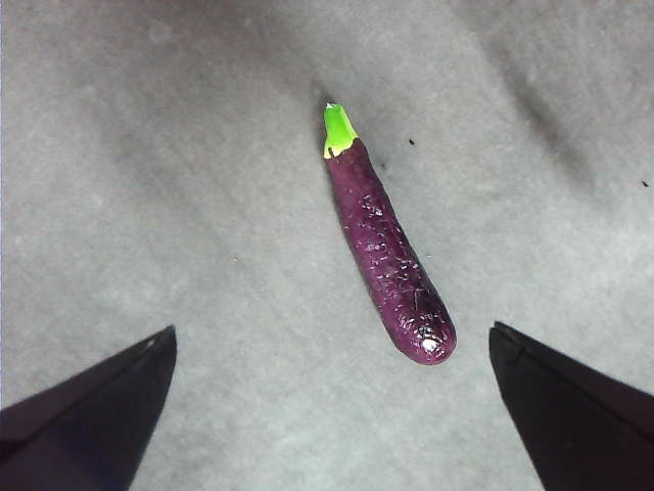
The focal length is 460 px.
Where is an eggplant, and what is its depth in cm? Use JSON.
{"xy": [412, 309], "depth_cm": 28.2}
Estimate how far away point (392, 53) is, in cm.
31.0
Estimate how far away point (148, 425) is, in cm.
11.4
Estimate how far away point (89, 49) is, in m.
0.299
